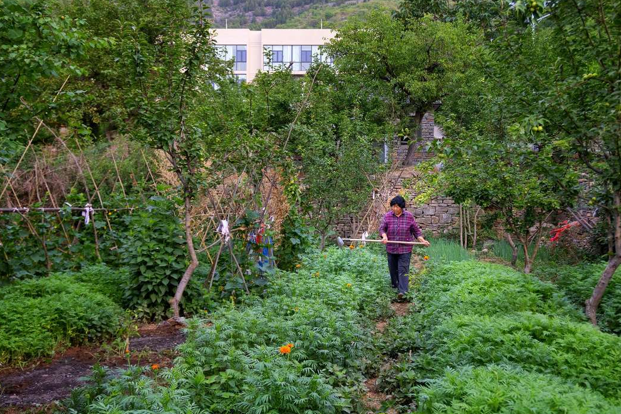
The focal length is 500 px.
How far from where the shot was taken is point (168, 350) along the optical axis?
5328 mm

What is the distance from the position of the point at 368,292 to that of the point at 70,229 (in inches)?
203

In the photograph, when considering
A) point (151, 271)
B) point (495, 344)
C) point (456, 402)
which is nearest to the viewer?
point (456, 402)

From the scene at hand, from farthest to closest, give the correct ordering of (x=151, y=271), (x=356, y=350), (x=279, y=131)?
1. (x=279, y=131)
2. (x=151, y=271)
3. (x=356, y=350)

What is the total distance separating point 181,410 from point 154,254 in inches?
152

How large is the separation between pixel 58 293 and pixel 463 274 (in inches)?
200

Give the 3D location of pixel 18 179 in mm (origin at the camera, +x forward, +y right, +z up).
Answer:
(10789, -5954, 562)

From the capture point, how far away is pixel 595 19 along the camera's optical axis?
4838 mm

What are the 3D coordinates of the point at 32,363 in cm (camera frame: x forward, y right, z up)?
(519, -274, -156)

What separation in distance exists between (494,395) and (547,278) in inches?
243

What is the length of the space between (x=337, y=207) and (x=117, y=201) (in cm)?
542

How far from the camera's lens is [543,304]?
207 inches

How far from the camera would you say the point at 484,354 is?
3738mm

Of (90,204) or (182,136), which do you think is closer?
(182,136)

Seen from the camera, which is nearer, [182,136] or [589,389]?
[589,389]

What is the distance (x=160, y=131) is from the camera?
21.7 ft

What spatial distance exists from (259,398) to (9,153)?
425 centimetres

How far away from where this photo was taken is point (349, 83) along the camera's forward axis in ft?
78.3

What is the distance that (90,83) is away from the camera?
17069mm

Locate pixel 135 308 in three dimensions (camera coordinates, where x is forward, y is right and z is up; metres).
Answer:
(6.67, -2.26, -1.33)

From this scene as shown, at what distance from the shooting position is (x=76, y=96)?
18.4 ft

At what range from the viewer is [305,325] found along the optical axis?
4.39 m
